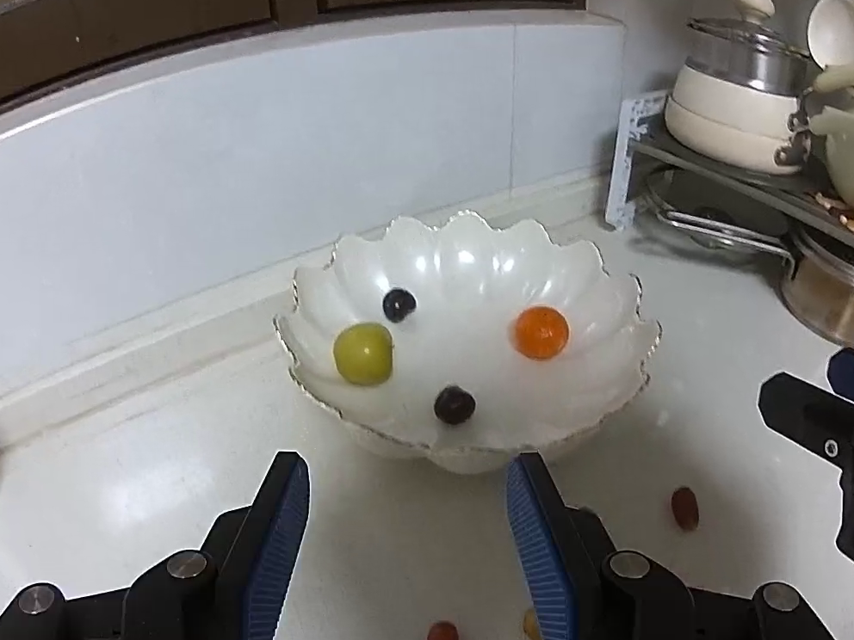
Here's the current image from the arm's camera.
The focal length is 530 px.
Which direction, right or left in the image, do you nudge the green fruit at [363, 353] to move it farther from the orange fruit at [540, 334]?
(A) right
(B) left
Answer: B
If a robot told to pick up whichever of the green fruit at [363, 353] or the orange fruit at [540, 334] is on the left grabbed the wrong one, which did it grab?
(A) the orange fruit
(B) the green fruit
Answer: A
